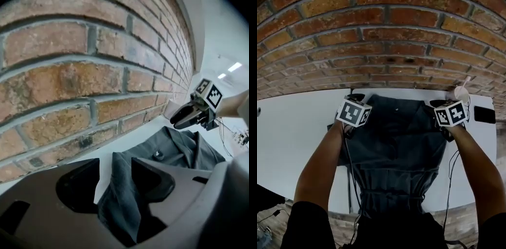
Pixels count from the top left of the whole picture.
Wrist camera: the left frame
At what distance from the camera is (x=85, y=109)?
0.346 ft

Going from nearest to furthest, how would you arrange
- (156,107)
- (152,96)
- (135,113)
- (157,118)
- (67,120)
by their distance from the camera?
(67,120) → (135,113) → (152,96) → (156,107) → (157,118)

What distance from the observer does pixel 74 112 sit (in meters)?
0.094

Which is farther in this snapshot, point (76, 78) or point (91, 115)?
point (91, 115)

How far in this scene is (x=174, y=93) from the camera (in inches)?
17.53

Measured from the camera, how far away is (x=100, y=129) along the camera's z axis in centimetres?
14.9

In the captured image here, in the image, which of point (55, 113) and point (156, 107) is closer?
point (55, 113)

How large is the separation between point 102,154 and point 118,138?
0.215 feet

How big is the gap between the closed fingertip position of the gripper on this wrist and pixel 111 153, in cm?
6.2

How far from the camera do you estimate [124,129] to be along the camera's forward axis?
0.214 m

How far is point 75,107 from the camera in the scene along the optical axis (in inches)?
3.64

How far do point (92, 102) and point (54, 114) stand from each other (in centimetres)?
6.0

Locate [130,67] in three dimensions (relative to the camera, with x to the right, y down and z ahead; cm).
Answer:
(1.5, -11.1, 12.3)

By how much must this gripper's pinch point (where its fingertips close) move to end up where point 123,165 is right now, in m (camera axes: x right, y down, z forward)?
(0.006, 0.023, 0.012)

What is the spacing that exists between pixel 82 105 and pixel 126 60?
11.1 cm

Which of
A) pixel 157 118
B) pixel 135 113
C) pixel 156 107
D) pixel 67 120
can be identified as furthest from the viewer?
pixel 157 118

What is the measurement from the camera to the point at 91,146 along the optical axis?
0.156 metres

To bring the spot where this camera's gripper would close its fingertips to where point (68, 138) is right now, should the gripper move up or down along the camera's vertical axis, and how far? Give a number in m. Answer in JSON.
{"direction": "up", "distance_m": 0.026}

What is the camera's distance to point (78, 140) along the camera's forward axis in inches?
4.83

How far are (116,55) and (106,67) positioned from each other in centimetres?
2.8

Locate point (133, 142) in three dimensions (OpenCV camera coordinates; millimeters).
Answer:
(26, 52, 205)

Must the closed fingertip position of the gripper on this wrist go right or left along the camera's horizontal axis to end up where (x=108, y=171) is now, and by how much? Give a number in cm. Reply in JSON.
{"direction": "left", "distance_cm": 2.4}

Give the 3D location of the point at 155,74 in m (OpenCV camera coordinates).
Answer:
(0.093, -0.145, 0.186)

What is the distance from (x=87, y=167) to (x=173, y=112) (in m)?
0.403

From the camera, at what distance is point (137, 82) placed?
6.07 inches

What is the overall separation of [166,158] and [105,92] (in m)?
0.208

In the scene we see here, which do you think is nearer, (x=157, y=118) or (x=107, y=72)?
(x=107, y=72)
